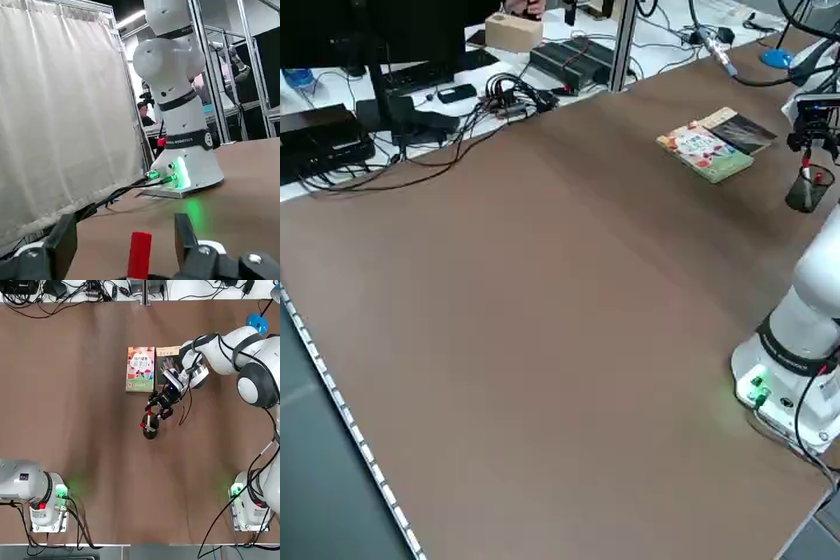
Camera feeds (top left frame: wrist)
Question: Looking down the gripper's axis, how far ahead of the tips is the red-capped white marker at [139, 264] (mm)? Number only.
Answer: 15

